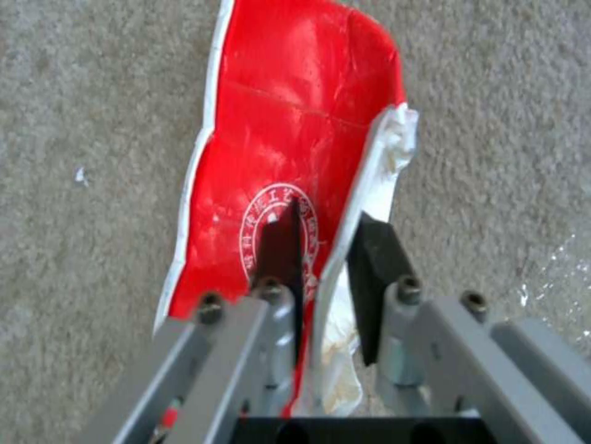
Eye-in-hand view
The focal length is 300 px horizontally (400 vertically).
Q: Locate a flattened red-white paper cup and estimate the distance from the camera (mm).
A: <289, 123>, 123 mm
Q: Please compare point <37, 163> and point <322, 68> and say which is nearer to the camera.
A: point <322, 68>
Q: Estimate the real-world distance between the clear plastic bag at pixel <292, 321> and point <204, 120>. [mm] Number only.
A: Clear plastic bag not visible
